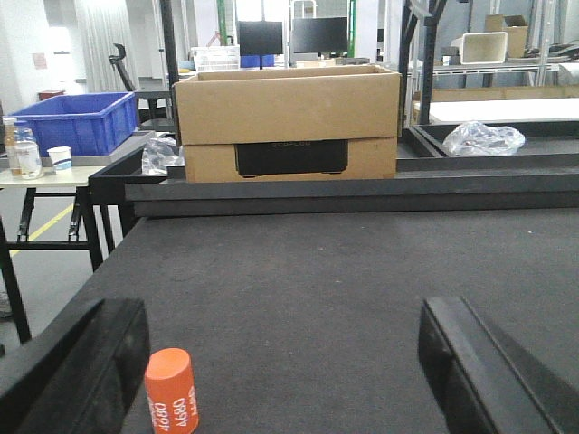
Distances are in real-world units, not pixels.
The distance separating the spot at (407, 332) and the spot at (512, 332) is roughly 13 centimetres.
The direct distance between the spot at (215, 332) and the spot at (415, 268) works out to 35 centimetres.
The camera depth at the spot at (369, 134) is 94 centimetres.
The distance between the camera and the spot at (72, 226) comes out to 151 centimetres.
